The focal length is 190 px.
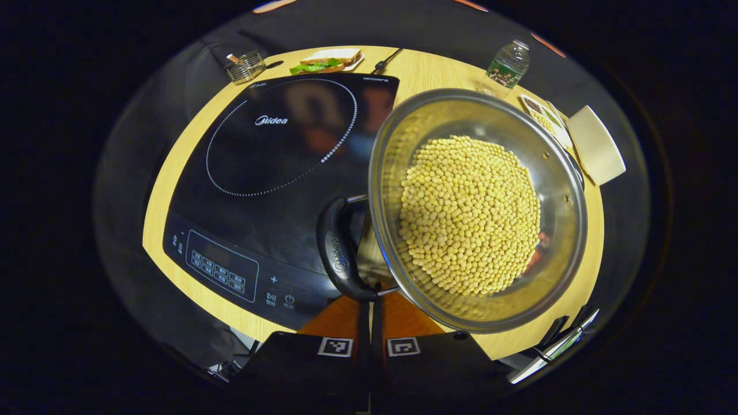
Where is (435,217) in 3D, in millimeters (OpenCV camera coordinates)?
(58, 8, 153)

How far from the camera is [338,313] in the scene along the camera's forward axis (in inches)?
3.61

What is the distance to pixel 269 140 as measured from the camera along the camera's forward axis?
153mm

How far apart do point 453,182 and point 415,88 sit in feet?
0.730

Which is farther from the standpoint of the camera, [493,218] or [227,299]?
[493,218]

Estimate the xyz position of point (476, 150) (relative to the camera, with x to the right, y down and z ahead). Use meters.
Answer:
(0.123, -0.076, 0.172)

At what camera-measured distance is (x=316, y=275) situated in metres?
0.122

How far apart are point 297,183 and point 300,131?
0.212ft

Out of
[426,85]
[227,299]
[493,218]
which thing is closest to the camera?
[227,299]

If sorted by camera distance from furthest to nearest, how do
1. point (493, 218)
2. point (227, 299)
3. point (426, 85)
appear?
point (426, 85), point (493, 218), point (227, 299)

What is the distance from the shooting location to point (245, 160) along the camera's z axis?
0.482 feet

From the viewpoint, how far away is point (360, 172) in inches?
5.71

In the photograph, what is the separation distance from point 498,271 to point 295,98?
12.17 inches

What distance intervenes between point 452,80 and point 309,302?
1.517ft

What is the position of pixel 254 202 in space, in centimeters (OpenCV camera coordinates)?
(-9.8, -0.6, 13.6)

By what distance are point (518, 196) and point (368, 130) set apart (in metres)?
0.186

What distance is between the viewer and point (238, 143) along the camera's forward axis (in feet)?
0.503

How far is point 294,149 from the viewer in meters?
0.149

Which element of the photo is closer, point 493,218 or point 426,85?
point 493,218

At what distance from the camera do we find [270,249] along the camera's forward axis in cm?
12.5

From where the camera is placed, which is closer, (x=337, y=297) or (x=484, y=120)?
(x=337, y=297)

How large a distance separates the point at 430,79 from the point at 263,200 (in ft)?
1.207

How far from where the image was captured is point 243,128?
159 mm
